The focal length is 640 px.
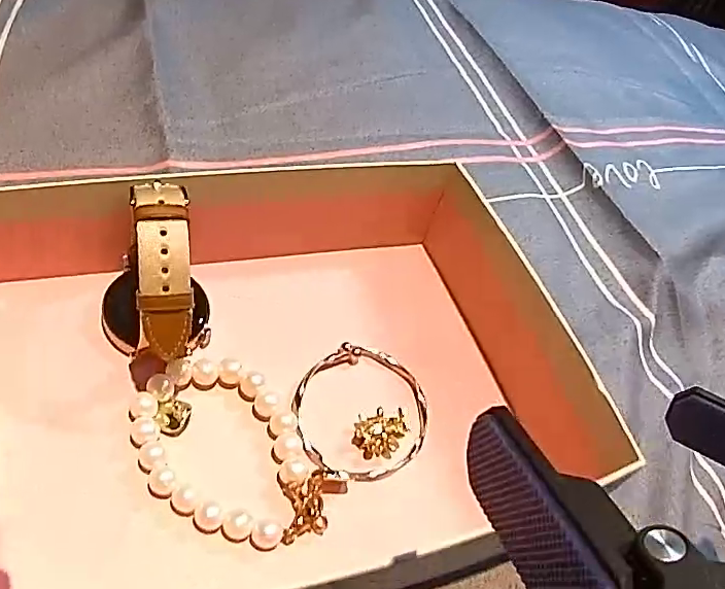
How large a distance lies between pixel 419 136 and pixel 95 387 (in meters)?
0.220

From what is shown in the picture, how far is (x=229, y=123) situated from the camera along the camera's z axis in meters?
0.310

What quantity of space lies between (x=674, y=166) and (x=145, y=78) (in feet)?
1.107

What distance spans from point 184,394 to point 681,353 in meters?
0.237

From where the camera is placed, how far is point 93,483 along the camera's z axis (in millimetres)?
184

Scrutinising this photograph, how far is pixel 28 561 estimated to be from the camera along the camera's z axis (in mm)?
160

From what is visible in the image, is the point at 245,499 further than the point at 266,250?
No

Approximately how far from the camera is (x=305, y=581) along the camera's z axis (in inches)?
5.37

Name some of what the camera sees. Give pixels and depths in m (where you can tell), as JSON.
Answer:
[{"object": "tan-strapped watch", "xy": [164, 280], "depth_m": 0.186}, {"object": "gold brooch", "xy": [380, 431], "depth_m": 0.225}, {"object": "pearl bracelet", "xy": [212, 515]}]

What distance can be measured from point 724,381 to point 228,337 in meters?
0.250

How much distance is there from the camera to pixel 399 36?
399mm

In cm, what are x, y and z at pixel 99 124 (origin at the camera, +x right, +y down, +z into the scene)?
(-12.7, -8.3, 28.2)

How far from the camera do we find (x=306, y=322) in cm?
25.0

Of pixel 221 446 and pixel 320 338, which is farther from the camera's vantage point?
pixel 320 338

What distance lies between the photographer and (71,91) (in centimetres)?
29.1

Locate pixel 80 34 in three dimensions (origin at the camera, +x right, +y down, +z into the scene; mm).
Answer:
(-160, -152, 320)

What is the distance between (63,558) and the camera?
0.165 m

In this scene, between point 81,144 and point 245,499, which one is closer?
point 245,499
